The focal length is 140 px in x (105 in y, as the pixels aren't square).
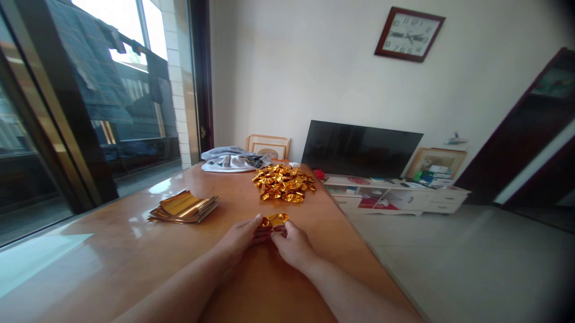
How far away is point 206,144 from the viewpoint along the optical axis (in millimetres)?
1447

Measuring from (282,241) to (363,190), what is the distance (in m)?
1.98

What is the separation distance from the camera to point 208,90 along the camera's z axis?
4.033ft

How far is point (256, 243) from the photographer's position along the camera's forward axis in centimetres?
35.7

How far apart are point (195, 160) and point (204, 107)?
2.189 ft

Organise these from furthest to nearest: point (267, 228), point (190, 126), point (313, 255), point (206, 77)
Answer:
point (190, 126)
point (206, 77)
point (267, 228)
point (313, 255)

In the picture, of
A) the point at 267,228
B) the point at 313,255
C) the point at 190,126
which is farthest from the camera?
the point at 190,126

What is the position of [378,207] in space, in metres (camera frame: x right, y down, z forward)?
(1.127, 0.692, 1.799)

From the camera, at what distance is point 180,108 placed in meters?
1.26

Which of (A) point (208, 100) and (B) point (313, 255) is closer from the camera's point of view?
(B) point (313, 255)

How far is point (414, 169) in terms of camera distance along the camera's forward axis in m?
2.01

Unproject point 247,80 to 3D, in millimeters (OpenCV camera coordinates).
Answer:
(-373, -1018, 1284)

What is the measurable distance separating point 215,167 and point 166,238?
0.61 metres

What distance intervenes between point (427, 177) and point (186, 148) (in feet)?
9.74

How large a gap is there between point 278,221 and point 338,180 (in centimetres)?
136.3

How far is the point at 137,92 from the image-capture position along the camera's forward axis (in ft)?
10.71

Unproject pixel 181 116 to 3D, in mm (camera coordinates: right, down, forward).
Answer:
(-977, -595, 1303)

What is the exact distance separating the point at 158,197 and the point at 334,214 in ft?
2.36

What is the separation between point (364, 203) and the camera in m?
1.76

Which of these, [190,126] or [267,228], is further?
[190,126]

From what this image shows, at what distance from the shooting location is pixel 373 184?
1.67 meters

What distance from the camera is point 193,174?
1516mm

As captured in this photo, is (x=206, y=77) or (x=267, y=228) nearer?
(x=267, y=228)
